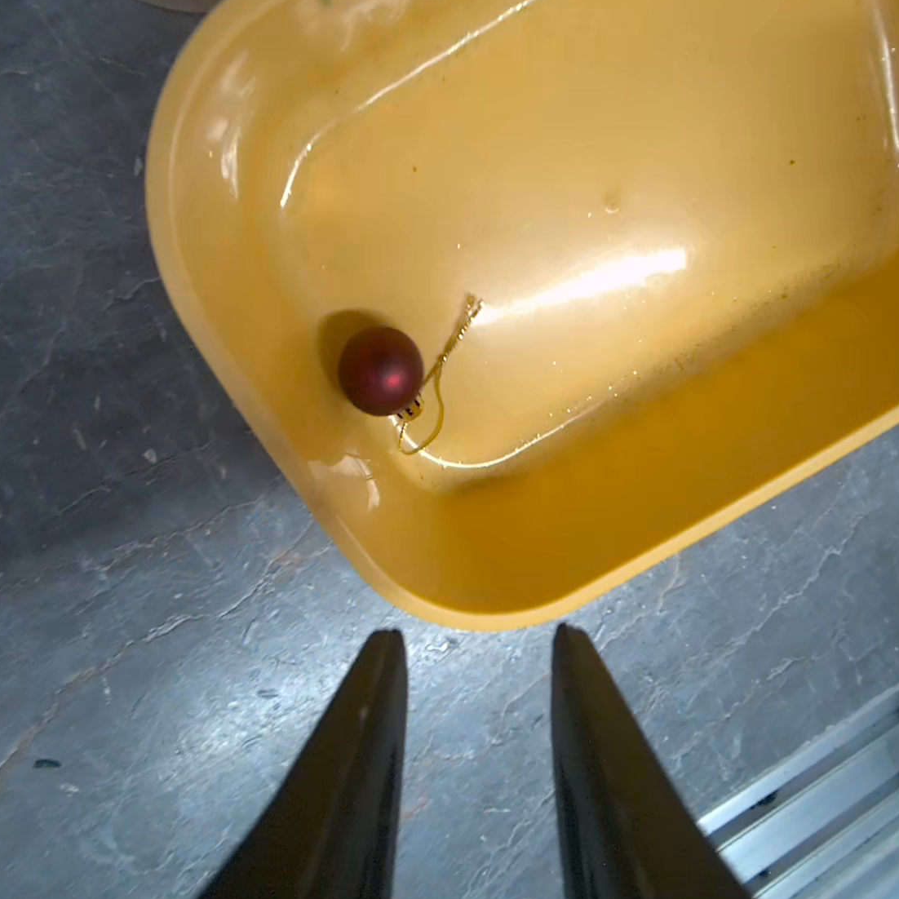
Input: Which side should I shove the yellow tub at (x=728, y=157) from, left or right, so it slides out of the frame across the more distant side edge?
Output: right
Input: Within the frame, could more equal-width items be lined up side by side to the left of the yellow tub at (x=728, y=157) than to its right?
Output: yes
